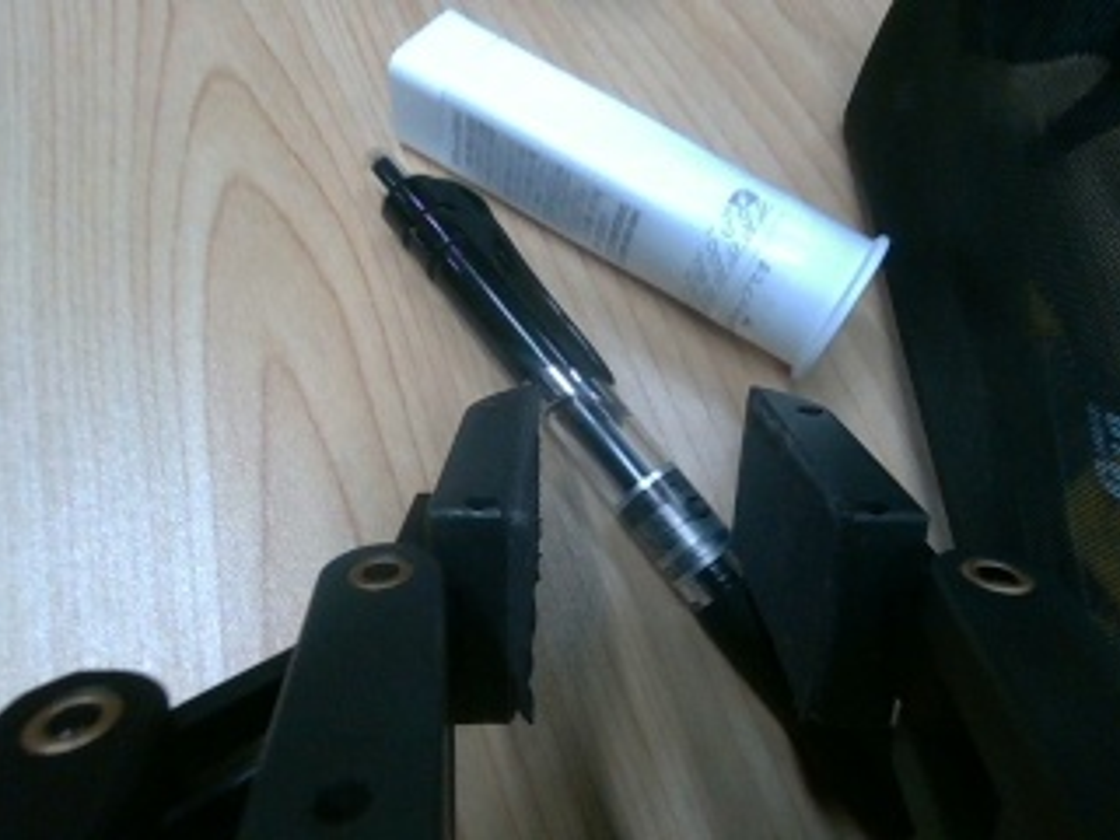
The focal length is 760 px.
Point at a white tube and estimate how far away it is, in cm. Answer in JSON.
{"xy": [586, 166], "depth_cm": 12.6}
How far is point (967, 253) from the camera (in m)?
0.12
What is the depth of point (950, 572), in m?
0.07
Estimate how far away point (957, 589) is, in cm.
6.7
